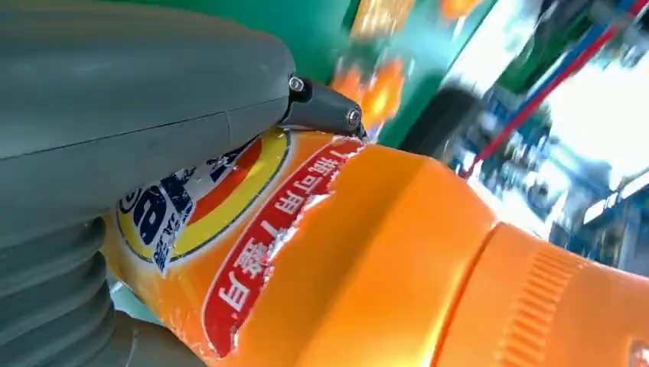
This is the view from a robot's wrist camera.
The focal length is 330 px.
depth of pixel (x=376, y=81) - 48.7 cm
